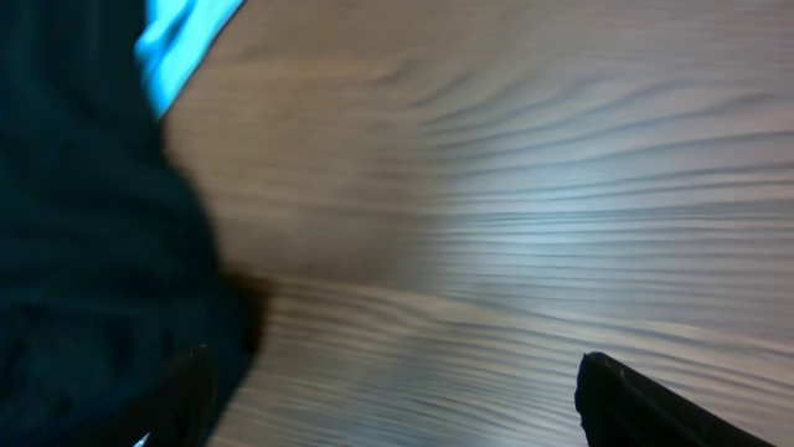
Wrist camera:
[request] What's the along-axis gap between the gripper tips and the black garment at (x=117, y=297), in cm?
[reply] 10.7 centimeters.
[request] Do we move right or left to line up with the black garment at (x=117, y=297)?
[reply] Left.
